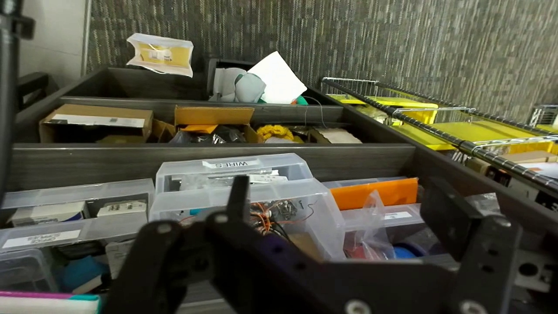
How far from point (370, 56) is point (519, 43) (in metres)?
1.434

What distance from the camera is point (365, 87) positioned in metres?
2.062

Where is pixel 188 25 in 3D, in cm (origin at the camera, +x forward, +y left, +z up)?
(158.2, 45.1, 65.3)

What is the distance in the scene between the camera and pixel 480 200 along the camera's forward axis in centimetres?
56.0

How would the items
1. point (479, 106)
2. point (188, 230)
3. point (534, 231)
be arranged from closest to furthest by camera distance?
point (188, 230), point (534, 231), point (479, 106)

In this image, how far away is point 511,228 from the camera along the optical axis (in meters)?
0.113

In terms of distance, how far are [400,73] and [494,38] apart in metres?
0.884

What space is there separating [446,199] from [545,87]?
11.770 feet

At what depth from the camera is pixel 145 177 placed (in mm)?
618

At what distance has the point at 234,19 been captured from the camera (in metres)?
1.637

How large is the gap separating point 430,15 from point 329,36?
0.767 meters

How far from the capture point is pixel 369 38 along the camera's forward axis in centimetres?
196.1

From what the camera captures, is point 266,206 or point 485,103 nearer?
point 266,206

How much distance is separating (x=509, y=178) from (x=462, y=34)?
1.894 metres

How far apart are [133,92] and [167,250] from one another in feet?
5.184

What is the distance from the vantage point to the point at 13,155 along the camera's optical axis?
55.3cm

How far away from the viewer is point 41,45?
146.3cm

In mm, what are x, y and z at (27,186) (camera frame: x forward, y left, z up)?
(575, 452, -52)

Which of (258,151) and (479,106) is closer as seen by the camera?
(258,151)

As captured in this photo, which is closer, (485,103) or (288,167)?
(288,167)

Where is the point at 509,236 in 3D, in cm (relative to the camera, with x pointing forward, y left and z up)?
(10.7, -7.7, -2.7)

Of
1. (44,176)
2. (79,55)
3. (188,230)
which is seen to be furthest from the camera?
(79,55)

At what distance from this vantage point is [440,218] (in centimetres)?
14.3
